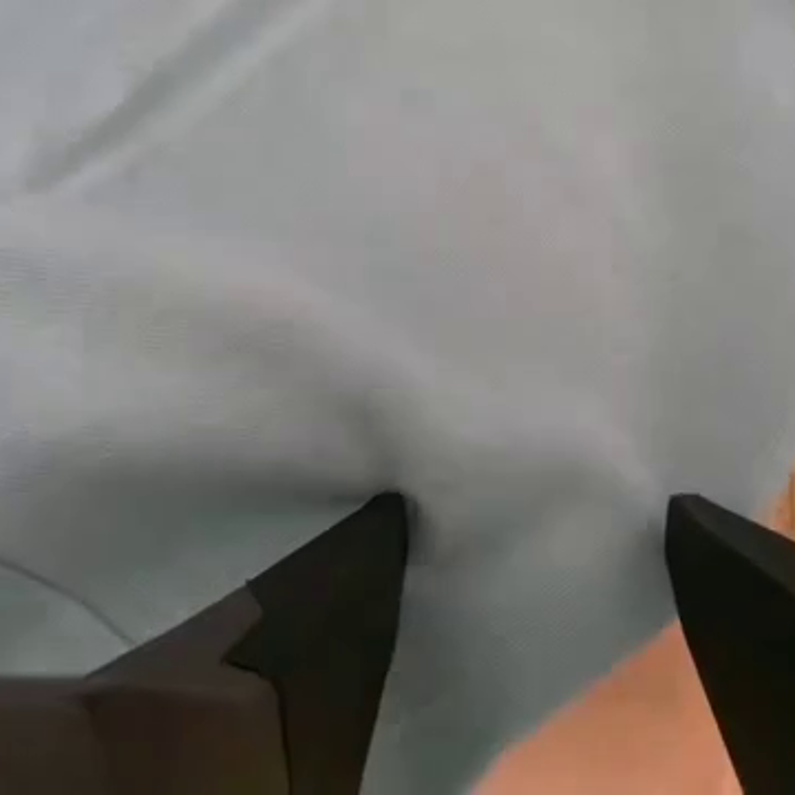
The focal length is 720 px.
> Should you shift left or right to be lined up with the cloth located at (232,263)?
left
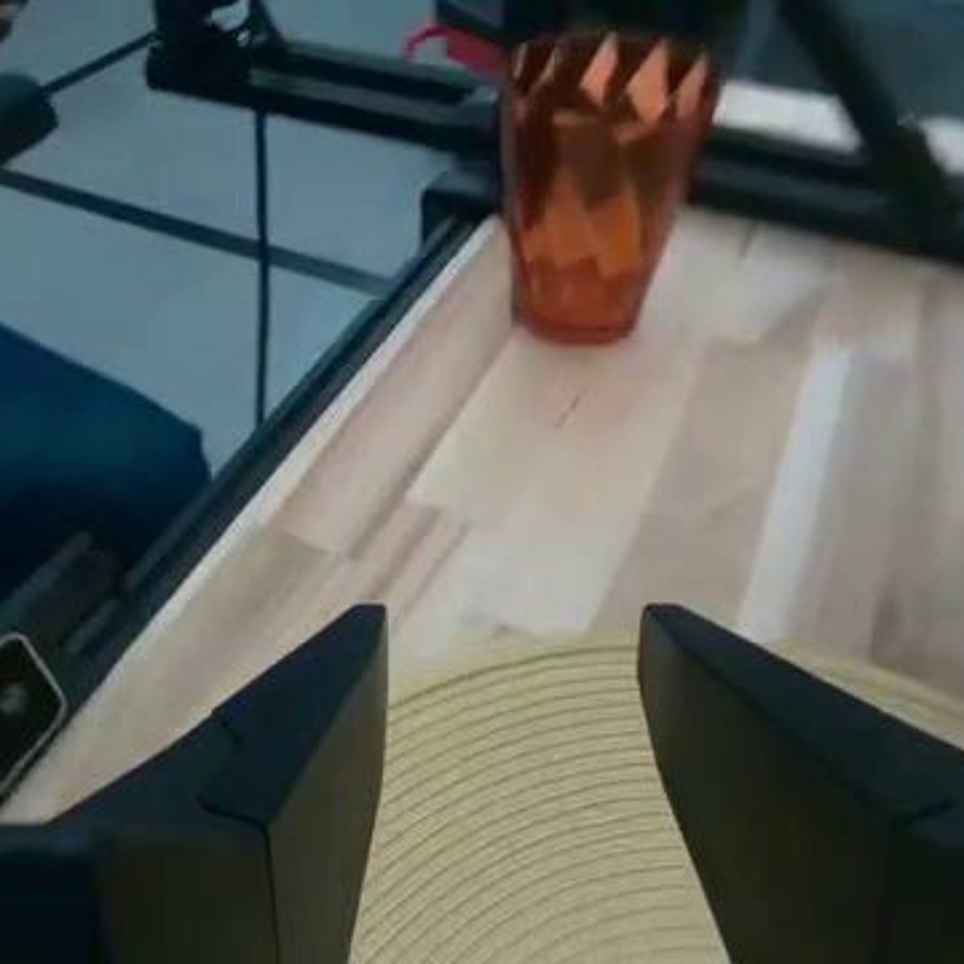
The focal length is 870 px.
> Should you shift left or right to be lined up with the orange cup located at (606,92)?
right
